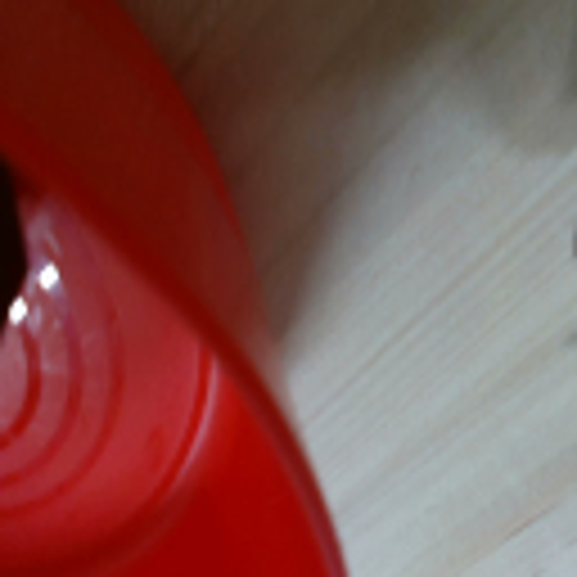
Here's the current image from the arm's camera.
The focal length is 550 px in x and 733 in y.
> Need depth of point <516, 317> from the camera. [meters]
The depth is 0.100 meters.
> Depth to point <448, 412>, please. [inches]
About 4.3 inches from the camera.
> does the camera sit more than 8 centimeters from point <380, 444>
yep
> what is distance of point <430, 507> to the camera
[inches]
Somewhere near 4.8 inches.
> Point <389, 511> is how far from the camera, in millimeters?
I'd say 121 millimeters.
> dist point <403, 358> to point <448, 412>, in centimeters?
They're about 1.5 centimeters apart.
